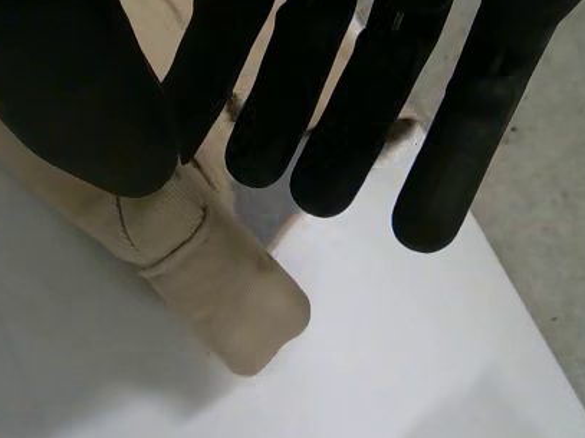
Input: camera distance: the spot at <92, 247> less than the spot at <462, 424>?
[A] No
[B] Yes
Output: B
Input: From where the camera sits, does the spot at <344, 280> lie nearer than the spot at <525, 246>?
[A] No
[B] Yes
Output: B
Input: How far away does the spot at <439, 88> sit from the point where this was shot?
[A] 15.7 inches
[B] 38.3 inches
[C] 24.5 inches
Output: C
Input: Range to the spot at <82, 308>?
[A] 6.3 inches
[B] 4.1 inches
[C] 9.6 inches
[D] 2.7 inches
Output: A
